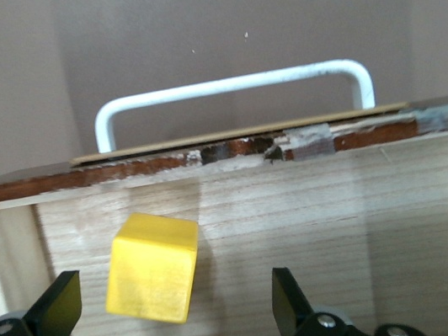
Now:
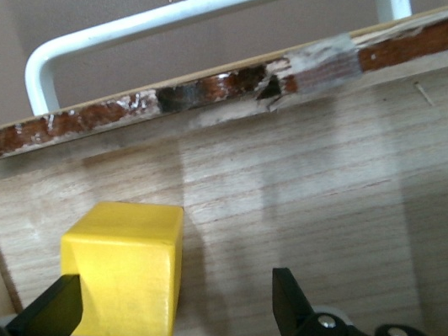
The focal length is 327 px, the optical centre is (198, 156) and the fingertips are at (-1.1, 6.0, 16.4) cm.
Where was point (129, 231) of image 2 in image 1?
[162, 238]
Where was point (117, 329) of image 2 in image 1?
[146, 311]
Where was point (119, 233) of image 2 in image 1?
[155, 239]
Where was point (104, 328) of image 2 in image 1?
[136, 309]
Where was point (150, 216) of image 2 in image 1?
[176, 229]
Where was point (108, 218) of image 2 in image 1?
[144, 227]
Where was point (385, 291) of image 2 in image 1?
[348, 302]
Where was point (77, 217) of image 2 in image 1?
[114, 227]
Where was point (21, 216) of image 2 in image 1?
[69, 223]
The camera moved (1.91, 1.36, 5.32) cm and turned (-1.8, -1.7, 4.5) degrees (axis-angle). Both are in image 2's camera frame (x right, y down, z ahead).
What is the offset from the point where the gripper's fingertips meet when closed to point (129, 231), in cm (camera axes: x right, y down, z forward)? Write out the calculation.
Match in image 1: (162, 238)
Lens distortion: small
Without the rotation = (162, 238) rotated by (1.8, 1.7, -4.5) degrees = (178, 229)
Parallax in x = 178 − 129 = 49 px
Pixels from centre = 178 − 198 = -20 px
Depth = (focal length × move right − pixels from centre × move ahead) ÷ parallax = (327 × 1.91 − (-20) × 5.32) ÷ 49 = (624.57 − (-106.4)) ÷ 49 = 730.97 ÷ 49 = 14.9 cm
Right of the camera = (x − centre x) × depth ÷ focal length = (129 − 198) × 14.9 ÷ 327 = -3.1 cm
Down from the camera = (y − centre y) × depth ÷ focal length = (231 − 156) × 14.9 ÷ 327 = 3.4 cm
From the fingertips = (right, down, depth) − fingertips = (-3.1, 3.4, 14.9) − (-1.1, 6.0, 16.4) = (-2.0, -2.6, -1.5) cm
If I closed now, would that point be between the fingertips? no
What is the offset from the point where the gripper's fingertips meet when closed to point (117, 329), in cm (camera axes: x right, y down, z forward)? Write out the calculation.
Match in image 1: (146, 311)
Lens distortion: small
Without the rotation = (146, 311) rotated by (1.8, 1.7, -4.5) degrees = (168, 301)
Parallax in x = 168 − 117 = 51 px
Pixels from centre = 168 − 198 = -30 px
Depth = (focal length × move right − pixels from centre × move ahead) ÷ parallax = (327 × 1.91 − (-30) × 5.32) ÷ 51 = (624.57 − (-159.6)) ÷ 51 = 784.17 ÷ 51 = 15.4 cm
Right of the camera ≈ -3.8 cm
Down from the camera ≈ 8.3 cm
From the fingertips = (right, down, depth) − fingertips = (-3.8, 8.3, 15.4) − (-1.1, 6.0, 16.4) = (-2.7, 2.3, -1.0) cm
If I closed now, would that point be between the fingertips? no
